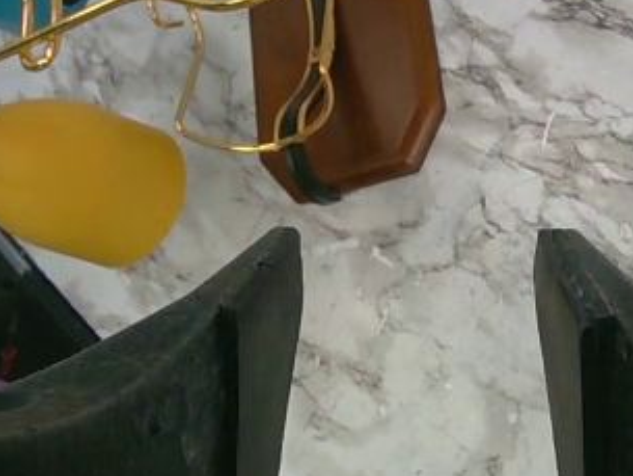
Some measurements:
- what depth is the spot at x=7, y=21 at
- 49.3 cm
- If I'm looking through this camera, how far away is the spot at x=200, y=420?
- 9.1 cm
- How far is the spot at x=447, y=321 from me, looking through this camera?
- 49.3 cm
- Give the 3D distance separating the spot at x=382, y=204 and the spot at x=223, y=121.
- 15.2 cm
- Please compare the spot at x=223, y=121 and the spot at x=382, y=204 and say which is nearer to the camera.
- The spot at x=382, y=204
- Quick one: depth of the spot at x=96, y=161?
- 43.7 cm
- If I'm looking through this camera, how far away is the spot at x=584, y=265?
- 11.7 cm
